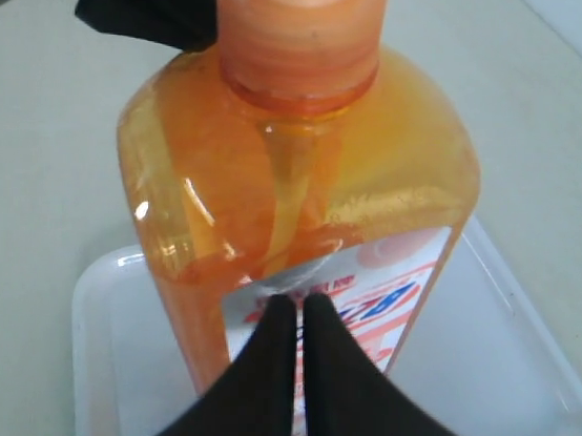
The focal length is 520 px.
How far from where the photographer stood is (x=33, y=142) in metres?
0.391

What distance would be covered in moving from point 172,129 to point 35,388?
0.222m

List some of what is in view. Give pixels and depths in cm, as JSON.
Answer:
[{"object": "label", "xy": [369, 288], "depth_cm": 13.7}]

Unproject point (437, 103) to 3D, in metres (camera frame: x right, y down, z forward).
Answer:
(0.124, -0.097, 0.432)

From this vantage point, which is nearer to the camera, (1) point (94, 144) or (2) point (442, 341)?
(2) point (442, 341)

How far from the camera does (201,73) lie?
0.401 ft

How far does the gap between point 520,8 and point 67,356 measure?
0.521m

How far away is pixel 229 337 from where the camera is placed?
0.132 m

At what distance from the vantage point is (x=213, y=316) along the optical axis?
0.124 meters

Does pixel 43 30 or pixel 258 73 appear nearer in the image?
pixel 258 73

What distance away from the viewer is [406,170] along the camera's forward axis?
116mm

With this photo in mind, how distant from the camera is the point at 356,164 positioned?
0.111 meters

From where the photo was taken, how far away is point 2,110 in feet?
1.349

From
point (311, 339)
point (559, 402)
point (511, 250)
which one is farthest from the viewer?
point (511, 250)

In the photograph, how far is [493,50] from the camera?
0.482 meters

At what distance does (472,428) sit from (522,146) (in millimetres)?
227

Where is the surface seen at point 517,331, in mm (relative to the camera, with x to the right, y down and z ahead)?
(134, 67, 308)

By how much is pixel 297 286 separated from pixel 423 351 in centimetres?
20.5
